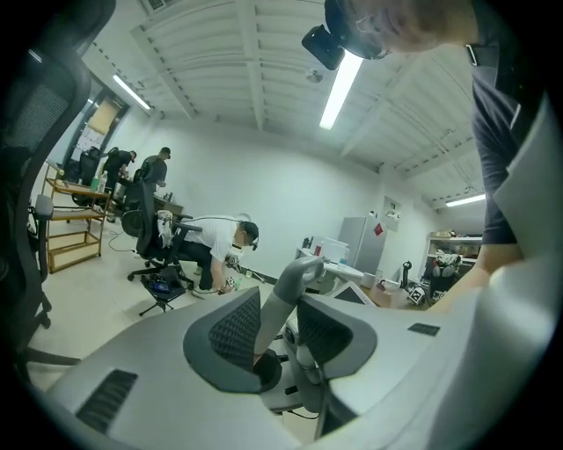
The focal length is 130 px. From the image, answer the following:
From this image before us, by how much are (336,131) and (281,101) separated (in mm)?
1099

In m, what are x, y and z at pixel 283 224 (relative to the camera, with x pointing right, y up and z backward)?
(0.110, -0.074, -2.276)

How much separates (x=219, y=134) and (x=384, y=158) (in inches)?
136.44

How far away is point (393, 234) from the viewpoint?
83.52 inches

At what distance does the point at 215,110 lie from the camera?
2.268 meters

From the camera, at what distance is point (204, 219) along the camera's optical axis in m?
1.119

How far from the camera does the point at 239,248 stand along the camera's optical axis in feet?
6.051

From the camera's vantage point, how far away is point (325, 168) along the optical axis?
2357 millimetres

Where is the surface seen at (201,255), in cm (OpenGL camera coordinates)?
(-69.8, -32.3, -110.0)

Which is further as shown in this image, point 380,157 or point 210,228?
point 380,157

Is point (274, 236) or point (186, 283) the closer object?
point (186, 283)

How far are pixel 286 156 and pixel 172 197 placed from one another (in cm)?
241.1

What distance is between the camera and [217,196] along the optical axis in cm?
230.5

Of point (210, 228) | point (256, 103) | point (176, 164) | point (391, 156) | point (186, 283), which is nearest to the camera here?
point (210, 228)

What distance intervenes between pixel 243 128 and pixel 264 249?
2.465 m

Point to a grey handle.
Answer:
(289, 282)

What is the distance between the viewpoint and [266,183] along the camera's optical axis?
232.1cm

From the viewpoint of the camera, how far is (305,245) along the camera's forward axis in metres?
2.220
